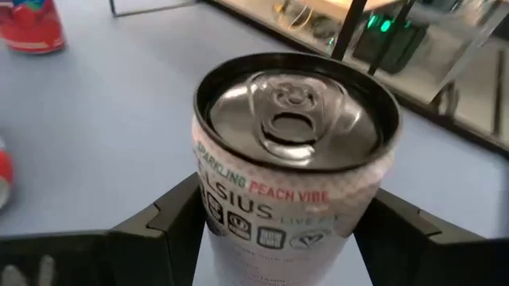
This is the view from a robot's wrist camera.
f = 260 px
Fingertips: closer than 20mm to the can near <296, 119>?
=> no
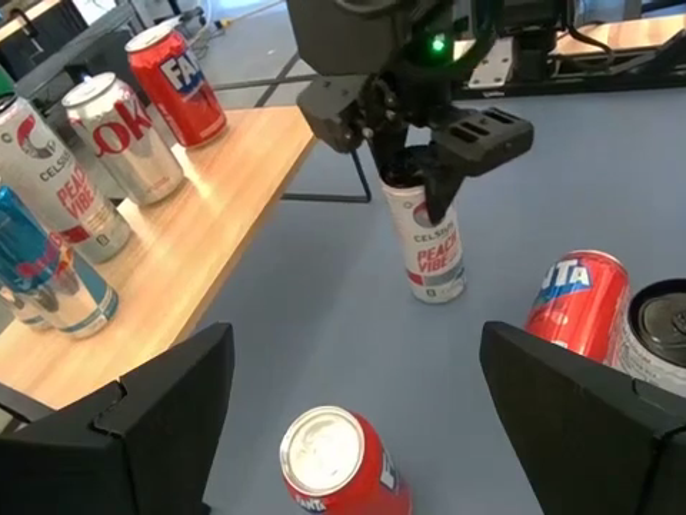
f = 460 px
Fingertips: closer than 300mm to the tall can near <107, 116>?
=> no
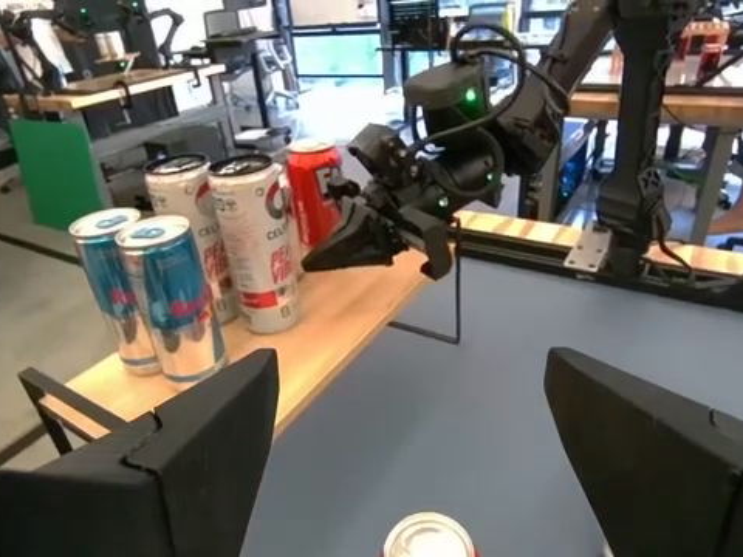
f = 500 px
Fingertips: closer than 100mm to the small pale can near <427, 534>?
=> no
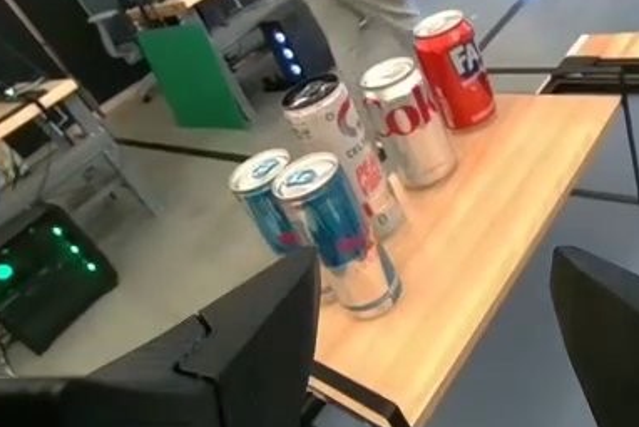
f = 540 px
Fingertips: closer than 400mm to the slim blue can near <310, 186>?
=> yes
